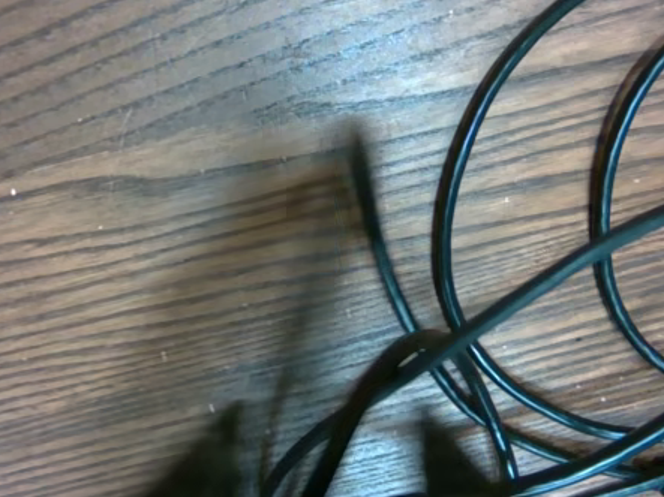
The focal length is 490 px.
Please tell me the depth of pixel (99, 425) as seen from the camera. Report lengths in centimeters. 15.6cm
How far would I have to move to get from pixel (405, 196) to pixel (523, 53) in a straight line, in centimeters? 5.3cm
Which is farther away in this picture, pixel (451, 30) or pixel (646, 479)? Pixel (646, 479)
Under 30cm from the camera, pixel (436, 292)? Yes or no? Yes
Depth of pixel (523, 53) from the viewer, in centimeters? 14.0cm
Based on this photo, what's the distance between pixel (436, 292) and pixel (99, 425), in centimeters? 11.7cm
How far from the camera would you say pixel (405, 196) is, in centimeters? 14.7cm
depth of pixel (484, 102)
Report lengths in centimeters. 14.2cm
